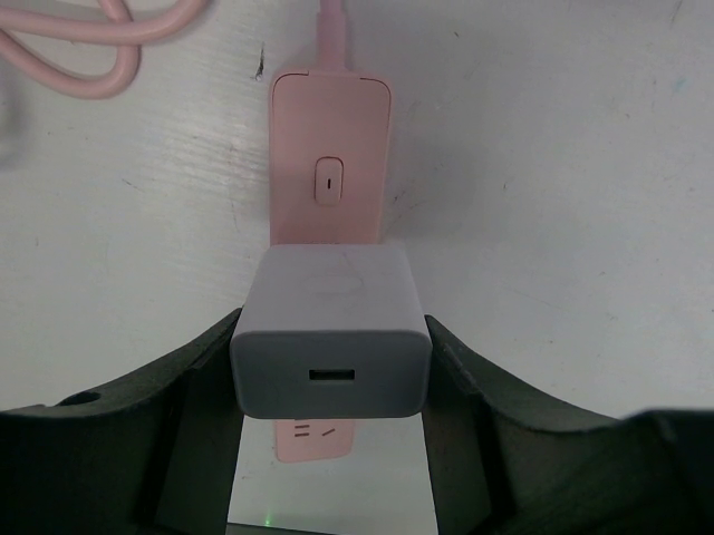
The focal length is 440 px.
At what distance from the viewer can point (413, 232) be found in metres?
0.209

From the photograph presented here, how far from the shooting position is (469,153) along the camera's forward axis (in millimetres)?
192

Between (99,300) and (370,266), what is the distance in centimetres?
15.2

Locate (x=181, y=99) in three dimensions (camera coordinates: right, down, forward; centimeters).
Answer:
(-7.0, -6.8, 17.4)

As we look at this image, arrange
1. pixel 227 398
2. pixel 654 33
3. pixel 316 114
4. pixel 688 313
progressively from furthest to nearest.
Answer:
pixel 688 313, pixel 654 33, pixel 316 114, pixel 227 398

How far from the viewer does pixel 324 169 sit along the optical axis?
0.161 meters

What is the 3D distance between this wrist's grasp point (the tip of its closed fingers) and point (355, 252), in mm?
26

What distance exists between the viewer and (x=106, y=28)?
0.155 m

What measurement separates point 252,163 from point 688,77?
0.617ft

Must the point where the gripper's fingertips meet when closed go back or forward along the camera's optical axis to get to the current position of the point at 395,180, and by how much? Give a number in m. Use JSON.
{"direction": "forward", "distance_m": 0.047}

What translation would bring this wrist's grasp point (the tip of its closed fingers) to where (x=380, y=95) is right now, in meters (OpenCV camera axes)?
(0.015, -0.079, 0.004)

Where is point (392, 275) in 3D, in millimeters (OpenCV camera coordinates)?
(12, 2, 140)

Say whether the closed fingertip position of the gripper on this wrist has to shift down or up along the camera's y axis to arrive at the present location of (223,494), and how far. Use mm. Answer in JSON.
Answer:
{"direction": "down", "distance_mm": 40}

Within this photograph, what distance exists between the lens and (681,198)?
210mm

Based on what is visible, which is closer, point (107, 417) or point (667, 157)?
point (107, 417)

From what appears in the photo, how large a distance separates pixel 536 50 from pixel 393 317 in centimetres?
13.0

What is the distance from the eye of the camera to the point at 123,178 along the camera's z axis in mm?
188

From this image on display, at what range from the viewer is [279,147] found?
6.15 inches

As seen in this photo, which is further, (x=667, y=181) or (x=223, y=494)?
(x=667, y=181)

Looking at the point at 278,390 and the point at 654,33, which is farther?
the point at 654,33

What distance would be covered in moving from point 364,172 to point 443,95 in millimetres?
50

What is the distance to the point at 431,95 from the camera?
0.179 metres

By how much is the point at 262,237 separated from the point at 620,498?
0.599ft

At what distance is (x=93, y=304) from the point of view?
0.717ft

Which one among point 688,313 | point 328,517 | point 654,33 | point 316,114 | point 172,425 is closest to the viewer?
point 172,425

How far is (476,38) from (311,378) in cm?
14.3

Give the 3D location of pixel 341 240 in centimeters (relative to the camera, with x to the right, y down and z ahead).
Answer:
(-0.5, -1.2, 17.6)
